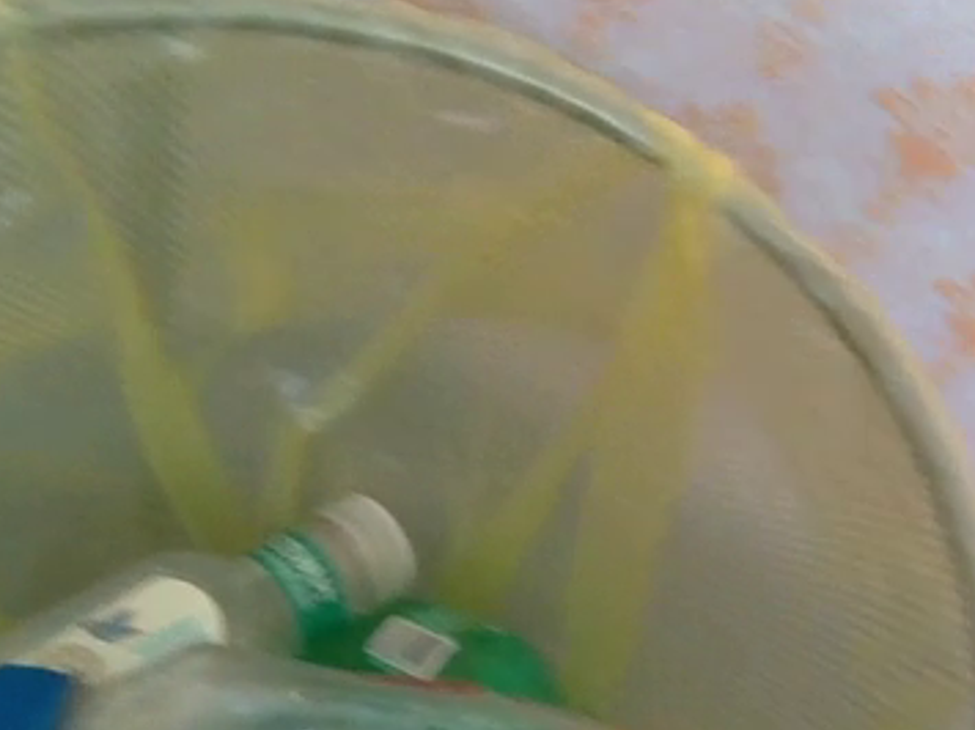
Input: If you stretched a string from the white cap located at (369,547) straight to the blue cap located at (15,717), how long would it be?
A) 8.3 inches B) 5.1 inches
Output: B
Input: Which is closest to the camera between the blue cap located at (15,717) and the white cap located at (369,547)?
A) the blue cap B) the white cap
Output: A
Input: What would the white cap located at (369,547) measure tip to tip?
A) 0.9 inches B) 0.5 inches C) 0.3 inches D) 1.6 inches
Output: D
Input: So how far away from us is the green bottle located at (418,640) in this picture?
A) 9.1 inches B) 14.7 inches
Output: B
